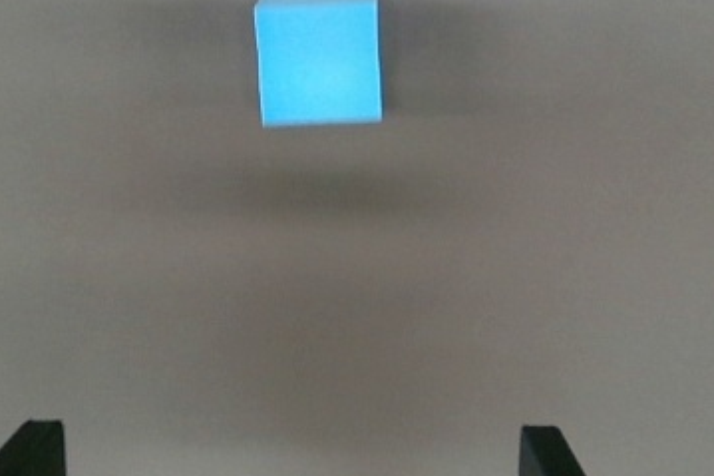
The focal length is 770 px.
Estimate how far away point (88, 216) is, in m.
0.473
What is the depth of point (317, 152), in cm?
45.8
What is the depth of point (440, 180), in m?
0.464
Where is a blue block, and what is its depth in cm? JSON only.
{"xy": [313, 30], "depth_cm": 37.4}
